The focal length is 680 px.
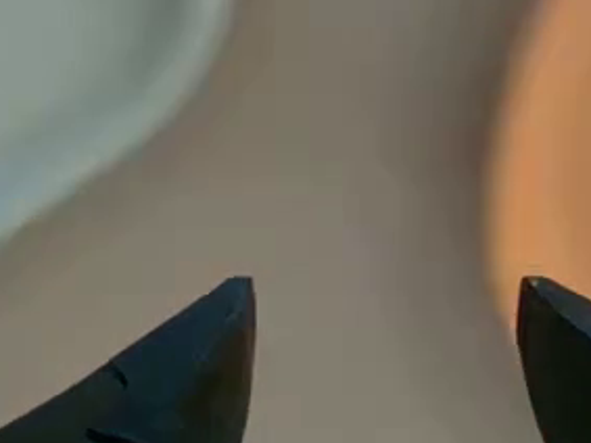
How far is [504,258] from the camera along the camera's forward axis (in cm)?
24.7

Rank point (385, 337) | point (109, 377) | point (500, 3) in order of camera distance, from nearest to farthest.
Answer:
point (109, 377) → point (500, 3) → point (385, 337)

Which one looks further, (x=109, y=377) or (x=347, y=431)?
(x=347, y=431)

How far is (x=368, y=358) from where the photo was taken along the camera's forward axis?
27.4 centimetres

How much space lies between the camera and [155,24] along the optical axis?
225 millimetres

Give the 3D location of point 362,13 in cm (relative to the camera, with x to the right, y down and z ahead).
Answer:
(2.2, -6.9, 22.2)

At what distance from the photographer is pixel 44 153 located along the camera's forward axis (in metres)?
0.244

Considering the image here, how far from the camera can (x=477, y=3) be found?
22.0 cm

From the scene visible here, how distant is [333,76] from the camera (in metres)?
0.230

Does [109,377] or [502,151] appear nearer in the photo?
[109,377]

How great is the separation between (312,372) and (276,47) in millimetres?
130

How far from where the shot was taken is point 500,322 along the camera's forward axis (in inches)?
10.49

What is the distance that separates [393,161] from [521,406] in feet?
0.403

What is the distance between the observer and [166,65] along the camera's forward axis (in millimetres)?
231

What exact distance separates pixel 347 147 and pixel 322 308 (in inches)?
2.59

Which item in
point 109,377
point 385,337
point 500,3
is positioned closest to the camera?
point 109,377

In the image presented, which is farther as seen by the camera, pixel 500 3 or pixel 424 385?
pixel 424 385

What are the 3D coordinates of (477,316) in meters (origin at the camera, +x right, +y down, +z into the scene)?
(0.072, 0.037, 0.266)

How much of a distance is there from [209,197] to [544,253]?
0.124 meters

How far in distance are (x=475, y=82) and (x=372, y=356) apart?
0.378ft

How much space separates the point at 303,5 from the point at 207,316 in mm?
157

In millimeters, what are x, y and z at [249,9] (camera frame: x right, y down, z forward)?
(-15, -70, 223)

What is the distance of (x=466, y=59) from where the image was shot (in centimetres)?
22.7
